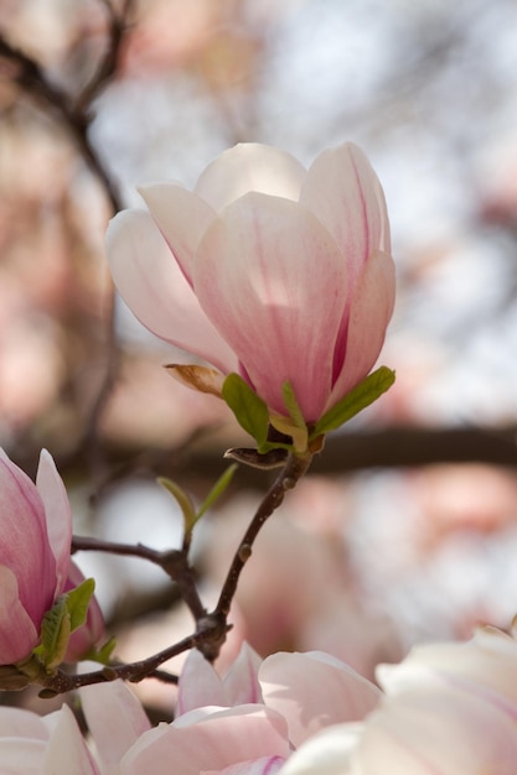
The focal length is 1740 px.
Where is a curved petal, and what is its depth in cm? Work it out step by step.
Location: (275, 297)
Edges: (246, 196), (308, 421)
Size in pixels = √((308 - 246)² + (421 - 196)²) = 233 px
Real size ≈ 6.2 cm
Depth = focal length · real size / size in pixels = 1740 · 6.2 / 233 = 46.3 cm
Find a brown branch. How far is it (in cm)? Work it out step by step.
Location: (257, 524)
Edges: (212, 614), (298, 456)
Size in pixels = √((298 - 212)² + (614 - 456)²) = 180 px
Real size ≈ 5.0 cm
Depth = focal length · real size / size in pixels = 1740 · 5.0 / 180 = 48.3 cm
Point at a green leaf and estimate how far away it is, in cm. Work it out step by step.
Location: (63, 623)
Edges: (42, 661), (88, 578)
Size in pixels = √((88 - 42)² + (661 - 578)²) = 95 px
Real size ≈ 2.5 cm
Depth = focal length · real size / size in pixels = 1740 · 2.5 / 95 = 45.8 cm
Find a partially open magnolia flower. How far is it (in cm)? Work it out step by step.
Location: (264, 272)
Edges: (108, 230), (391, 307)
Size in pixels = √((391 - 108)² + (307 - 230)²) = 293 px
Real size ≈ 7.9 cm
Depth = focal length · real size / size in pixels = 1740 · 7.9 / 293 = 46.9 cm
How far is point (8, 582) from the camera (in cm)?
43.5
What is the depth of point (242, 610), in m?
0.717
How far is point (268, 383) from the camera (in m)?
0.479
